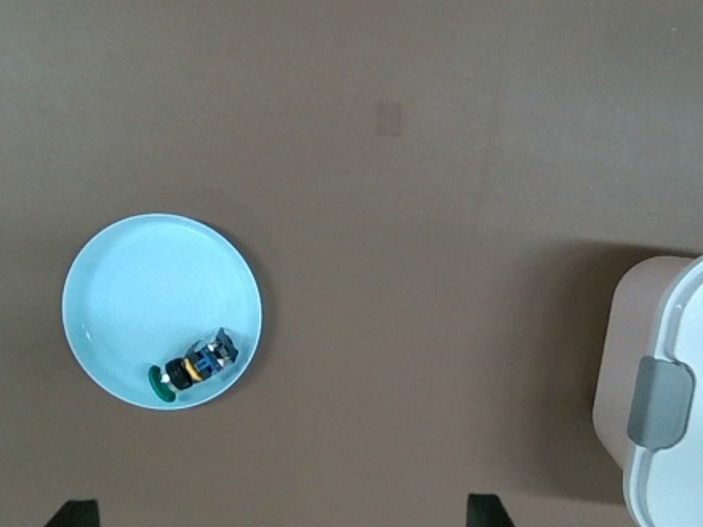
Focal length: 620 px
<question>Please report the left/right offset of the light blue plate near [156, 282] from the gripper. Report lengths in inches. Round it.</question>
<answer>Estimate: 6in to the left.</answer>
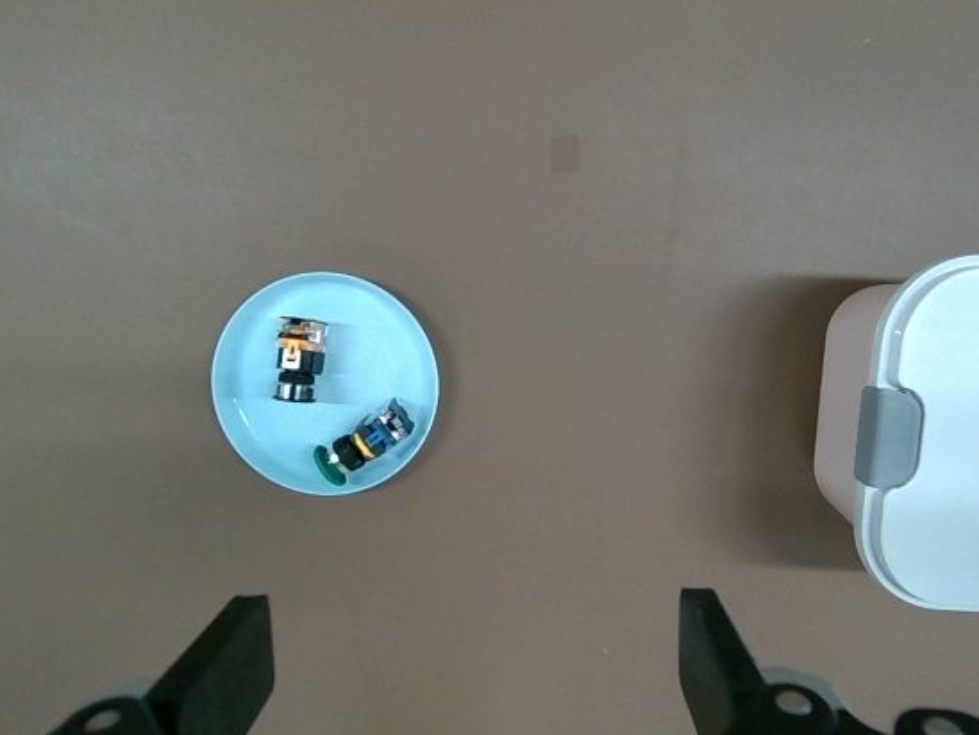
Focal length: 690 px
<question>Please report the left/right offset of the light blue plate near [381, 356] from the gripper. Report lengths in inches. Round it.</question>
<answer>Estimate: 4in to the left.</answer>
